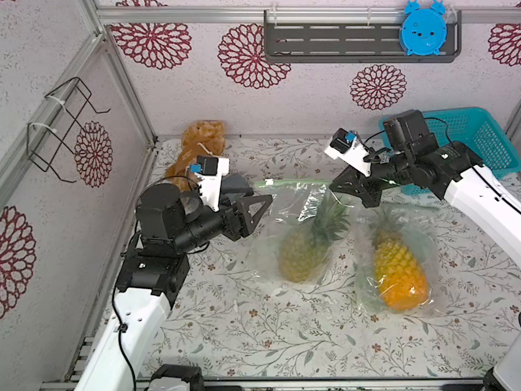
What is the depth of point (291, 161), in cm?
118.2
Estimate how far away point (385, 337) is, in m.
0.842
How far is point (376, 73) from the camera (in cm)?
111.2
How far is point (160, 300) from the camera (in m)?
0.508
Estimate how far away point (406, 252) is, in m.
0.868
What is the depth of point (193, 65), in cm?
107.5
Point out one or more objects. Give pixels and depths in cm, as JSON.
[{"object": "blue alarm clock", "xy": [423, 29], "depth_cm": 90.2}]
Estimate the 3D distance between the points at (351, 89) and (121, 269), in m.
0.824
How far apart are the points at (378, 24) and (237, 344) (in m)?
0.825
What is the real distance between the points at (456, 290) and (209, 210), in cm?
62.7
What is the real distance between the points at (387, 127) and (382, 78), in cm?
54.0
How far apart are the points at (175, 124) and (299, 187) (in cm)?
67.8
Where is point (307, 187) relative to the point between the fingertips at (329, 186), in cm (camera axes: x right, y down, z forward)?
-4.4, 0.1, -1.5
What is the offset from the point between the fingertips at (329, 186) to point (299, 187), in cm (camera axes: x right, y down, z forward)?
-5.9, 0.0, -2.3
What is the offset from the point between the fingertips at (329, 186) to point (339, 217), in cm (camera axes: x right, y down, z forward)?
2.3, 6.6, 4.4
